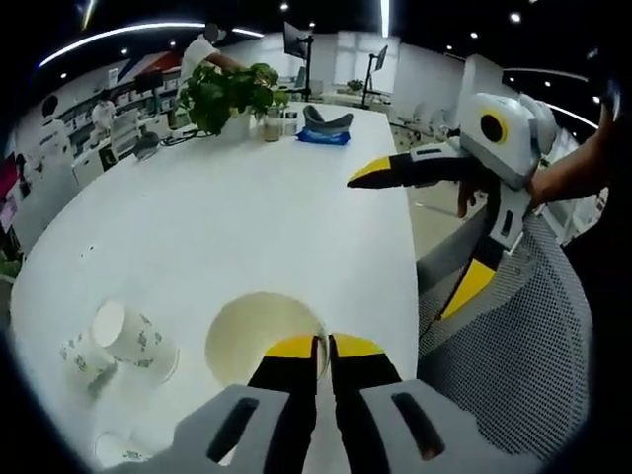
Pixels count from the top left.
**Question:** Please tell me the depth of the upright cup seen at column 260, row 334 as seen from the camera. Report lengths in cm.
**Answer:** 11.8 centimetres

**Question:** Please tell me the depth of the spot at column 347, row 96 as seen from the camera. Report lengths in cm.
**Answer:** 300.0 centimetres

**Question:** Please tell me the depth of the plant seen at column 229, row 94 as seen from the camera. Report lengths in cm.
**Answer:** 47.3 centimetres

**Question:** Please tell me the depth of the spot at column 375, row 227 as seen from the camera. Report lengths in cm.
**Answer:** 34.2 centimetres

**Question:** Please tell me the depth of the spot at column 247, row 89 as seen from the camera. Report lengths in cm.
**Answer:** 49.7 centimetres

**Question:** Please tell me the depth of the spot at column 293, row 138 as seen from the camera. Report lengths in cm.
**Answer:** 67.7 centimetres

